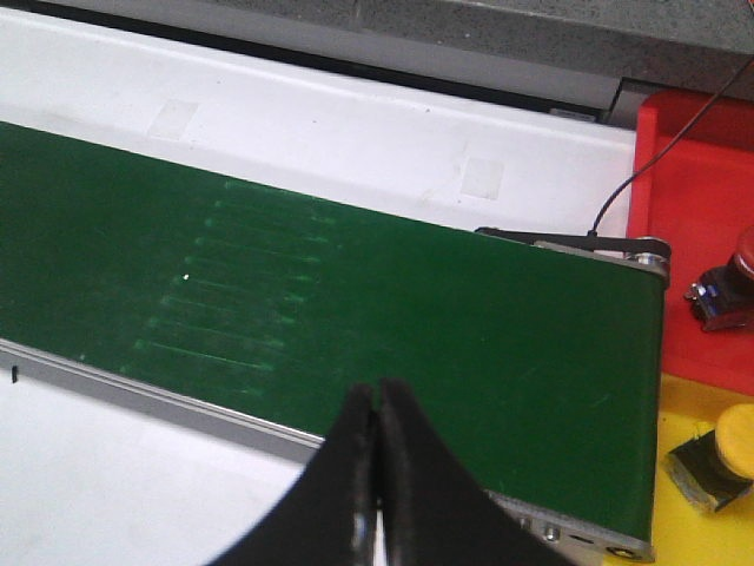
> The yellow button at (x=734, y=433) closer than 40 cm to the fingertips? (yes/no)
Yes.
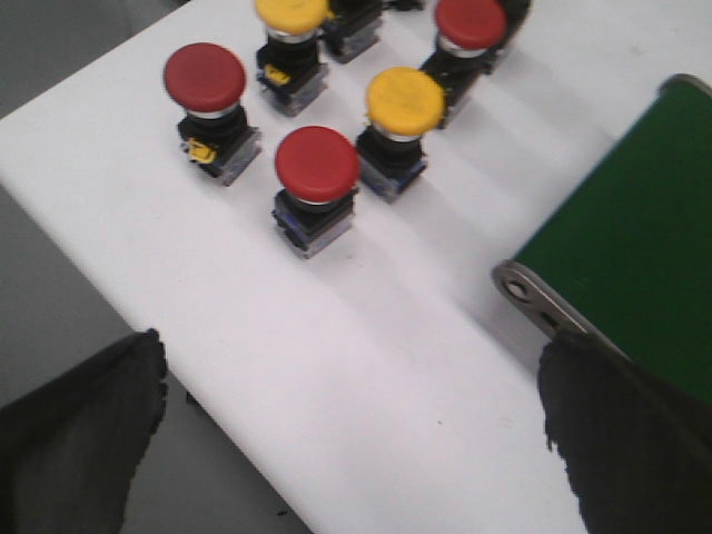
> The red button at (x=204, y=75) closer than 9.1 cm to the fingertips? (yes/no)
No.
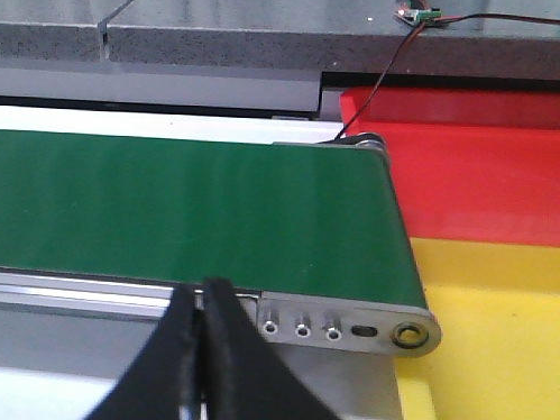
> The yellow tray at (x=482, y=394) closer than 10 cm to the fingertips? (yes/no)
No.
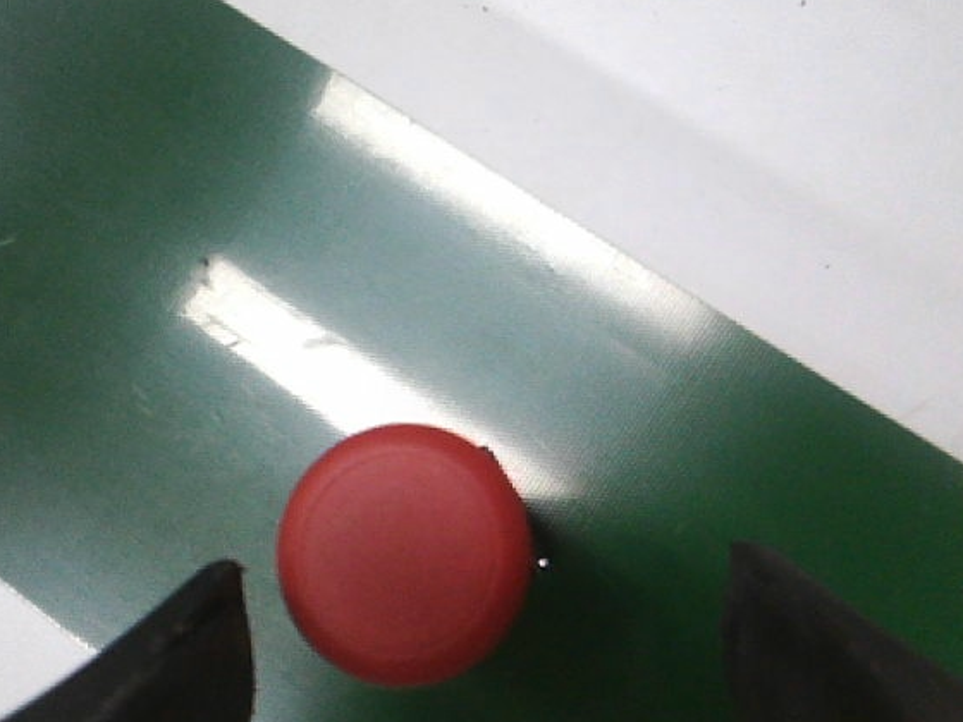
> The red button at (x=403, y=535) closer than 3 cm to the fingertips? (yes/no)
Yes.
